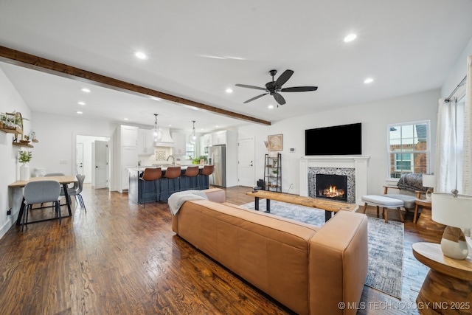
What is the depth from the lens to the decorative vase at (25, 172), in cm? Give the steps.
Opposite edges: (24, 163), (25, 180)
True size across the line of sight ~ 35.6 cm
Size in the image = sqrt((25 - 24)**2 + (180 - 163)**2) = 17 px
Focal length ~ 180 px
Distance = focal length * true size / size in the image = 180 * 35.6 / 17 = 376.9 cm
